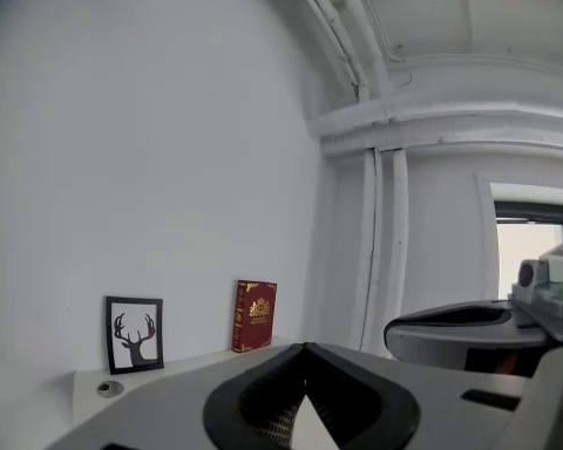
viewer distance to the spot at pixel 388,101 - 79 centimetres
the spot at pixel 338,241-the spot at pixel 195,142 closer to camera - The spot at pixel 195,142
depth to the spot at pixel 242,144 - 70 centimetres
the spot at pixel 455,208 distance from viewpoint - 80 centimetres
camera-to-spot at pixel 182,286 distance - 48 centimetres
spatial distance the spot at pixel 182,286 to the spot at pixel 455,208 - 143 centimetres
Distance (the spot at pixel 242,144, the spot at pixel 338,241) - 90 centimetres
